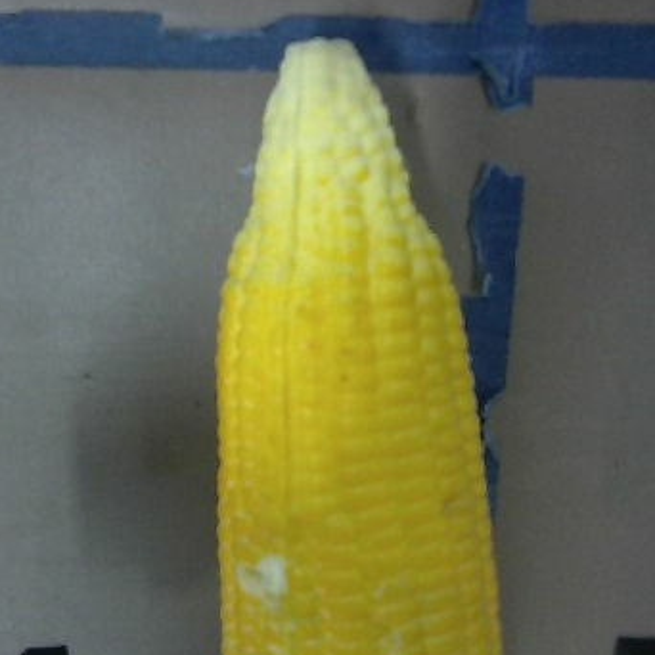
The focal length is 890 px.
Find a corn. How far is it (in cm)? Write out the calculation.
Location: (357, 558)
Edge pixels: (220, 434), (476, 416)
Span in the image = sqrt((476 - 220)^2 + (434 - 416)^2) = 257 px
Actual span: about 3.9 cm
Depth = focal length * actual span / span in the image = 890 * 3.9 / 257 = 13.5 cm
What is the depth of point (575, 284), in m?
0.159
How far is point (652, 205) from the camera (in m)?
0.156
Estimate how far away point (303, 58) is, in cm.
13.6
